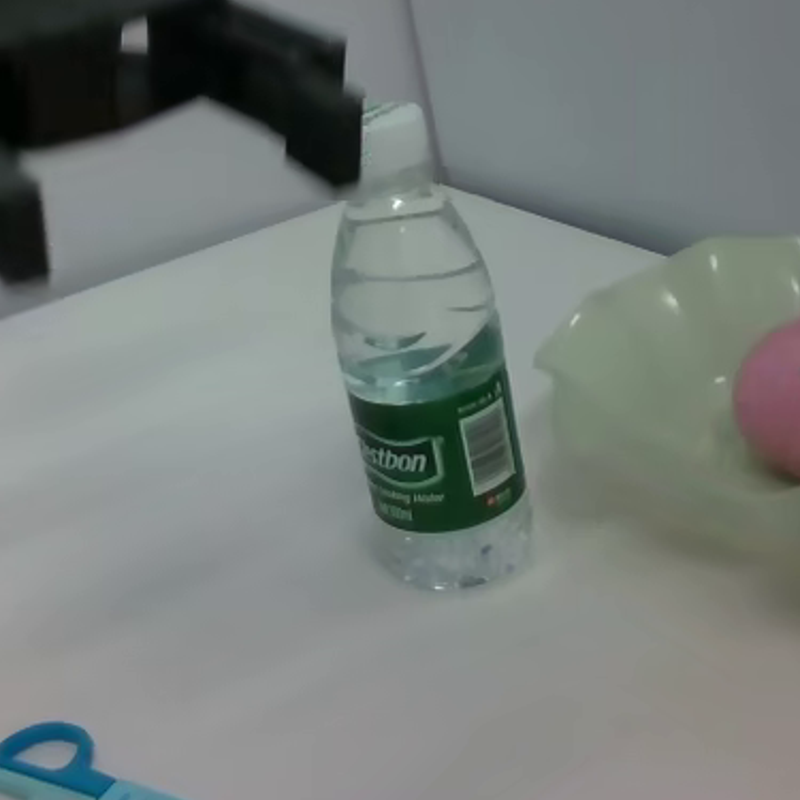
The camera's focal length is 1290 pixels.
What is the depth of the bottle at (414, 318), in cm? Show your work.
Physical span ≈ 17.8 cm
Edge pixels: (372, 110), (468, 584)
Span in pixels = √((468 - 372)² + (584 - 110)²) = 484 px
Depth = focal length × physical span / span in pixels = 1290 × 17.8 / 484 = 47.4 cm
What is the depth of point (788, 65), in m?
0.624
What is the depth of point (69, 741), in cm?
44.6
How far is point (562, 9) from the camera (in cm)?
77.4
